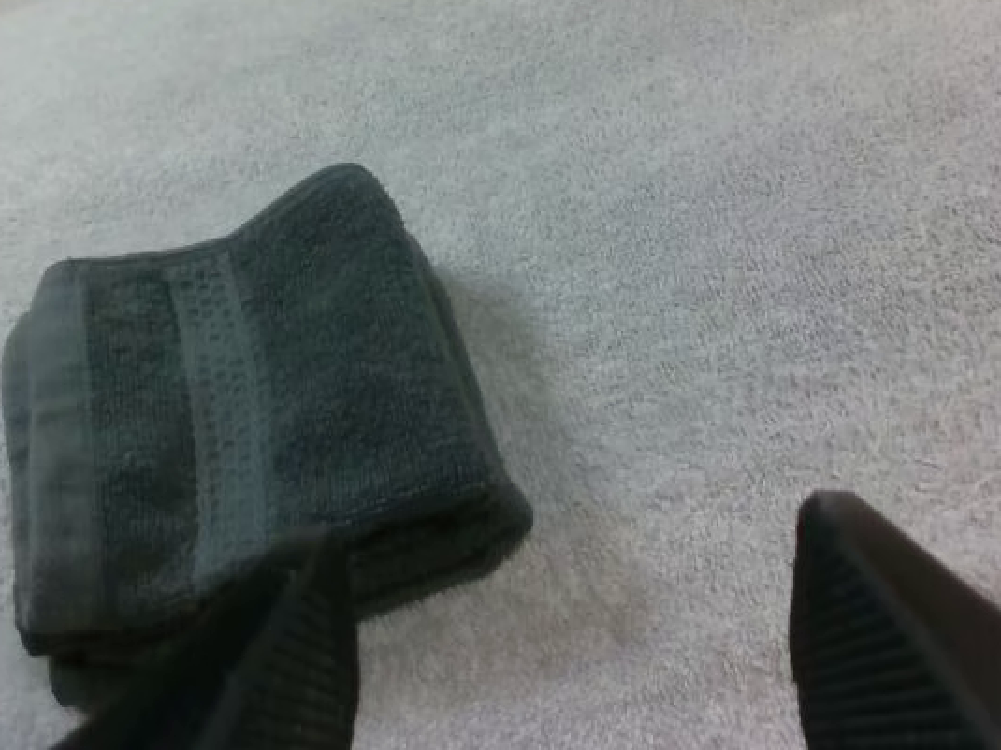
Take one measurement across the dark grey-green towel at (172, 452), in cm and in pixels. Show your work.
Physical size ≈ 13.9 cm
Endpoints: (14, 509), (462, 351)
Size in the image = √((462 - 14)² + (509 - 351)²) = 475 px
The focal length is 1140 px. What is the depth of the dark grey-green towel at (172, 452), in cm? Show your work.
Distance from the camera = focal length × physical size / size in the image = 1140 × 13.9 / 475 = 33.4 cm
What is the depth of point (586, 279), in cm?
41.0
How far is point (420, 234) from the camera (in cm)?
44.0
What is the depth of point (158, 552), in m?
0.315
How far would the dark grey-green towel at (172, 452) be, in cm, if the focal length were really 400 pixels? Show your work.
Distance from the camera = focal length × physical size / size in the image = 400 × 13.9 / 475 = 11.7 cm
